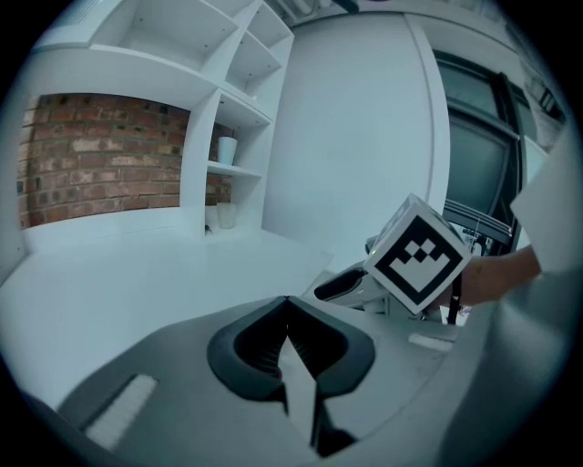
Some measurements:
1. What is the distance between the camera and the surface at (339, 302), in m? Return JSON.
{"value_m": 0.132}
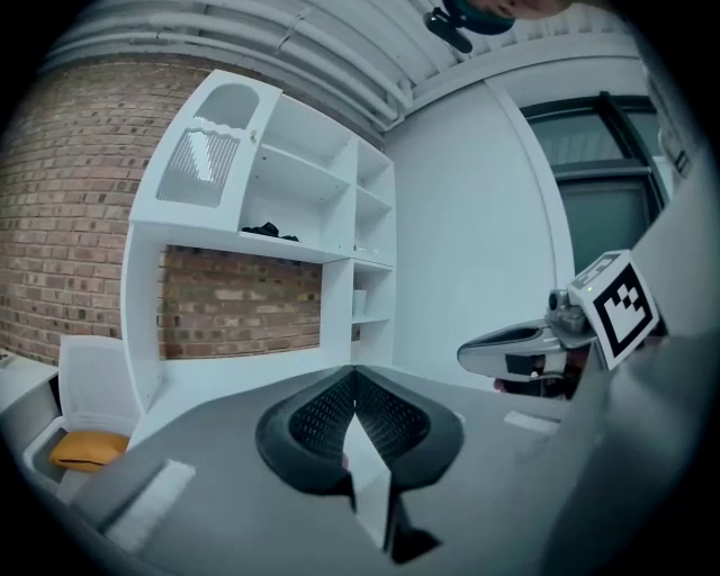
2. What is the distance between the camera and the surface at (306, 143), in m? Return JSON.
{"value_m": 0.723}
